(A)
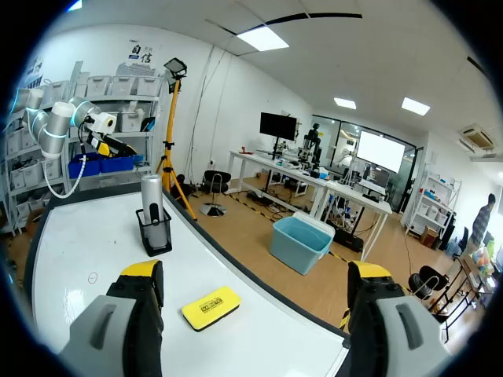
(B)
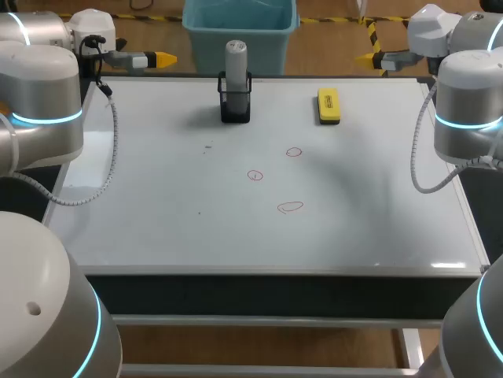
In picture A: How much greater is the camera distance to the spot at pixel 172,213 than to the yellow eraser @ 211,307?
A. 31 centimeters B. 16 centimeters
A. 31 centimeters
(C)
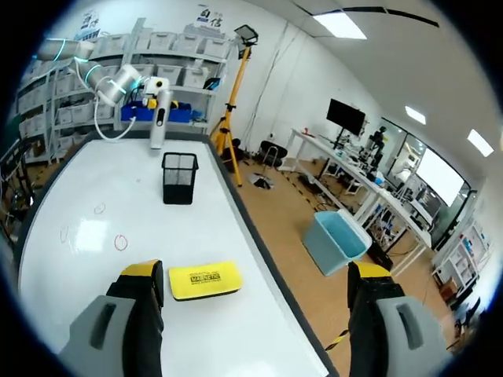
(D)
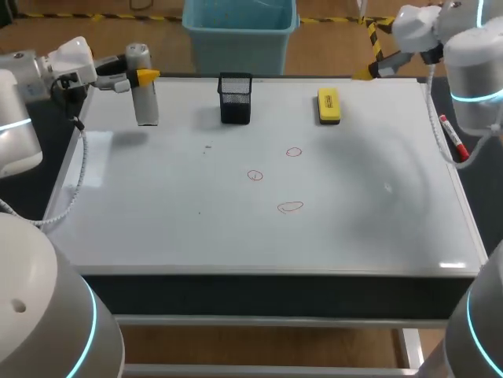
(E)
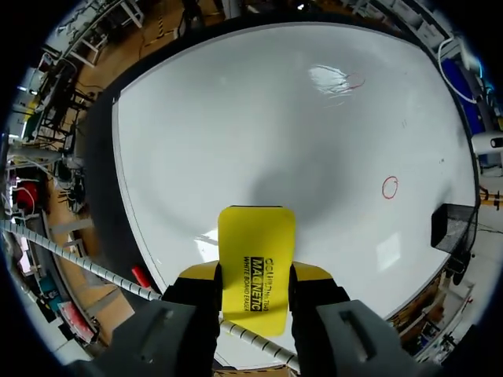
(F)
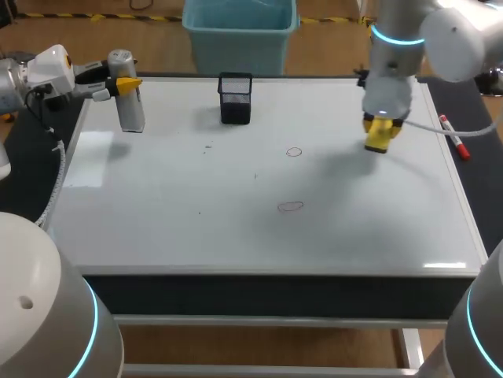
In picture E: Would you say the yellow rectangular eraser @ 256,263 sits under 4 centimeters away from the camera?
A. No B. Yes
A. No
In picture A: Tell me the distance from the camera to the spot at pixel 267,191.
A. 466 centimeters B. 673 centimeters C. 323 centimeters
C. 323 centimeters
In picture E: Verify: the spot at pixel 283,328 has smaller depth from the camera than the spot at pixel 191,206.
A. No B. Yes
B. Yes
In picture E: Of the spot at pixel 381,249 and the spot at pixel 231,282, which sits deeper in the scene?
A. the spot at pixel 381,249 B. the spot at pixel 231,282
A. the spot at pixel 381,249
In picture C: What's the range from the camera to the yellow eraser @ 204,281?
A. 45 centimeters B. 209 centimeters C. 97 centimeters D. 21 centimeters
D. 21 centimeters
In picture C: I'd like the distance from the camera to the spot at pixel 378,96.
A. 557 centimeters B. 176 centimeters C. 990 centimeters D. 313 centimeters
D. 313 centimeters
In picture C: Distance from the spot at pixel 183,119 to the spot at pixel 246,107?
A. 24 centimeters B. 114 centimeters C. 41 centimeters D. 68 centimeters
B. 114 centimeters
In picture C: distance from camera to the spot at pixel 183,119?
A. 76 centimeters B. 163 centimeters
B. 163 centimeters
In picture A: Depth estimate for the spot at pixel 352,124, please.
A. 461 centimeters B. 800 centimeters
A. 461 centimeters
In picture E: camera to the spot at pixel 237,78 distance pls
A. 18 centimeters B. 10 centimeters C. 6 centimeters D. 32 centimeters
A. 18 centimeters
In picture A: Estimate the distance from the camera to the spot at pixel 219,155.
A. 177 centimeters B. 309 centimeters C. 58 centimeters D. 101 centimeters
B. 309 centimeters
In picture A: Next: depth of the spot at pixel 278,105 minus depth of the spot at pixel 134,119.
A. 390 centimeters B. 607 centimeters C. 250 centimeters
C. 250 centimeters
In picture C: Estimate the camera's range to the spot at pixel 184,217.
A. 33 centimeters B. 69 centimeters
A. 33 centimeters
